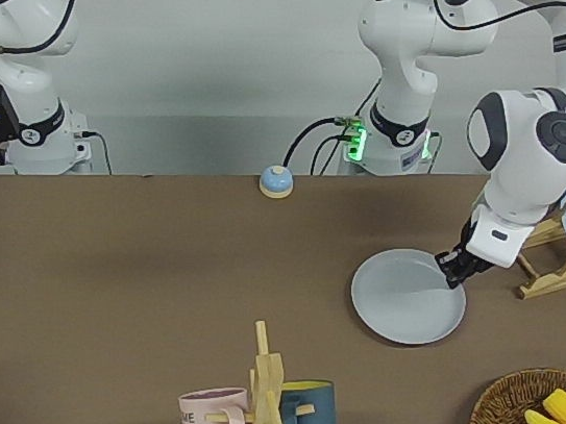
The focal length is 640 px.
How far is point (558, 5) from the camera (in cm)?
84.6
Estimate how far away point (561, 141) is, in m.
0.78
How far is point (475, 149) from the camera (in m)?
0.89
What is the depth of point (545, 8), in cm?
86.5
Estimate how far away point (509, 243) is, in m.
0.88
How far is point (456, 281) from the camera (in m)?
1.06
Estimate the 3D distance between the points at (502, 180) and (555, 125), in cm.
9.2
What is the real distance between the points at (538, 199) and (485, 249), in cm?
9.4
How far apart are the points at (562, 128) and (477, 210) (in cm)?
15.7
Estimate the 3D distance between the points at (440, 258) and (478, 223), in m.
0.12
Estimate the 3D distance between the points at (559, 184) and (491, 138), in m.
0.11
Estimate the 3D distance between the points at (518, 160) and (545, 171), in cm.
3.7
